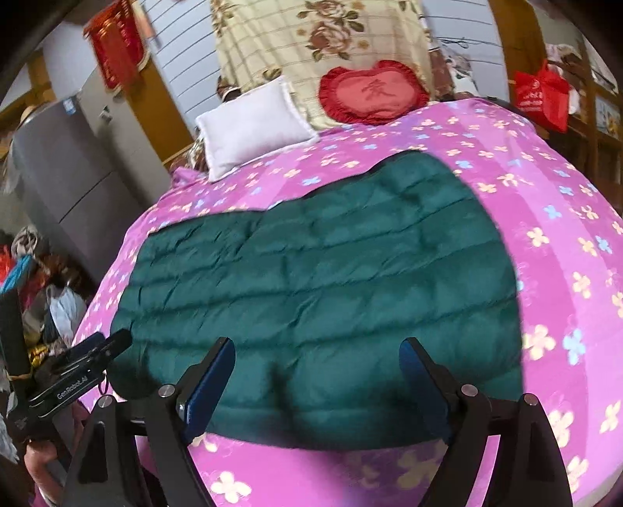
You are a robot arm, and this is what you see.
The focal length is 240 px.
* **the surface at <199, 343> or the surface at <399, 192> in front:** The surface at <199, 343>
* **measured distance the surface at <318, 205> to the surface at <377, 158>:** 33.9 cm
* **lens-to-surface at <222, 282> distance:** 19.3 cm
